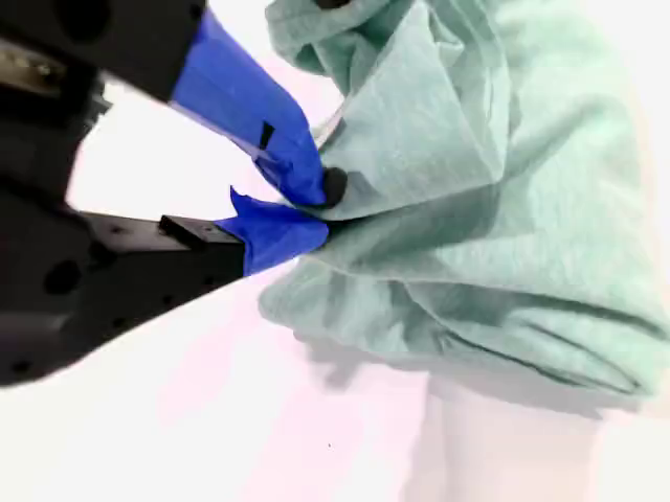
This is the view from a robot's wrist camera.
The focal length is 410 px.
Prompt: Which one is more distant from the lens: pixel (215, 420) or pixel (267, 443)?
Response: pixel (215, 420)

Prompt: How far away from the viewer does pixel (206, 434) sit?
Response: 20.1 cm

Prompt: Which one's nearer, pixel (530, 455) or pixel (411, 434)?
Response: pixel (530, 455)

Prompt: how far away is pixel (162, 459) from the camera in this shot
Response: 22.2 cm

